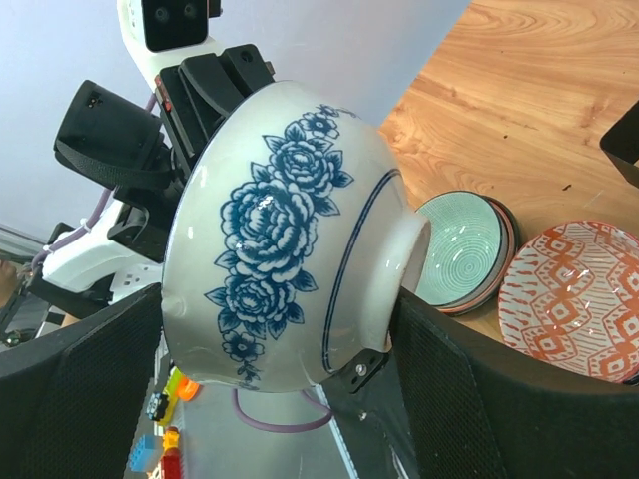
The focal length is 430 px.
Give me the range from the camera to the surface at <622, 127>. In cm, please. approximately 33.7 cm
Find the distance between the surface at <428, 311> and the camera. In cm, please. approximately 11.9 cm
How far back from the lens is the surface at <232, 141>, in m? approximately 0.115 m
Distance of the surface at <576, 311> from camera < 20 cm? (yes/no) no
